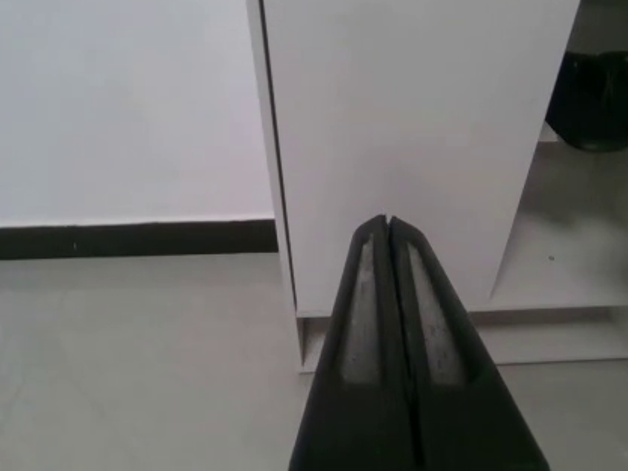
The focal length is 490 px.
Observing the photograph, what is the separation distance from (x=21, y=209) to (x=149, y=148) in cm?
26.3

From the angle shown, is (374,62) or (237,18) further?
(237,18)

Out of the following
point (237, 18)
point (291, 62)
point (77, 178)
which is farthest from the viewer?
point (77, 178)

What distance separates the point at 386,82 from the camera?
40.7 cm

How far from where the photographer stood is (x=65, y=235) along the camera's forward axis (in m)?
0.871

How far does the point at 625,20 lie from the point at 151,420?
831 mm

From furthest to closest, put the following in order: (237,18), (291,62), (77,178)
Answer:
1. (77,178)
2. (237,18)
3. (291,62)

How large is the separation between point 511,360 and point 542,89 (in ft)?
1.412

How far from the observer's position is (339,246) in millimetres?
527

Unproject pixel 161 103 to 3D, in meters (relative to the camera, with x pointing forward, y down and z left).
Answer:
(0.720, -0.186, 0.213)

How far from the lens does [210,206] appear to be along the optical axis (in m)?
0.843

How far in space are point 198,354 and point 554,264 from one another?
0.534 m

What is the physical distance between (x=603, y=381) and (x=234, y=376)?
0.539 m

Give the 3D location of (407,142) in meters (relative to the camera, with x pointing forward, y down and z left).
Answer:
(0.447, -0.084, -0.085)

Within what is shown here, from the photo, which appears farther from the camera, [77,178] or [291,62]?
[77,178]

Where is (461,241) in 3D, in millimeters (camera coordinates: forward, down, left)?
(534, 7, -162)

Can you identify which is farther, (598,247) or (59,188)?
(59,188)

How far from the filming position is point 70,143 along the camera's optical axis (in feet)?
2.514

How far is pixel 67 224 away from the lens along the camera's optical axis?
86.4 centimetres

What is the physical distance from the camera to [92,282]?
0.864m

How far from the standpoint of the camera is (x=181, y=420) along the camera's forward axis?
0.675m

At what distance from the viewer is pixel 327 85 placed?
40.7 cm

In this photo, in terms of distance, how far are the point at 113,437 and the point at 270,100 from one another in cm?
51.0
